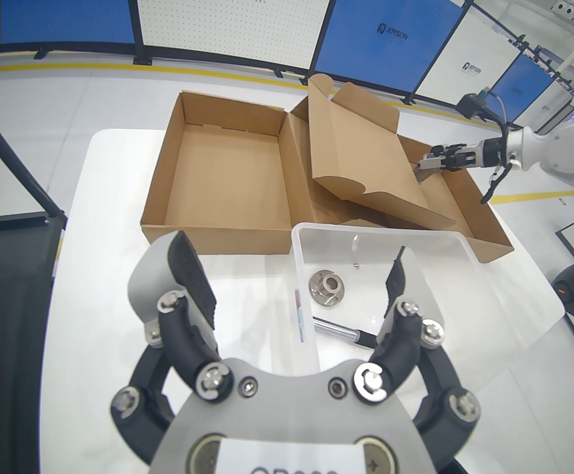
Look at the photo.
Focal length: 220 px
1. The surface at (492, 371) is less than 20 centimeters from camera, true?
No.
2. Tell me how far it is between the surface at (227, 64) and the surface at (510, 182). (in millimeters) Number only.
3101
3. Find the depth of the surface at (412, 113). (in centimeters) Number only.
235.3
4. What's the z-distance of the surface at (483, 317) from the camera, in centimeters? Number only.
30.2
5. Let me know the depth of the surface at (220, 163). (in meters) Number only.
0.421
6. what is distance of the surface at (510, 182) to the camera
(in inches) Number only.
84.6
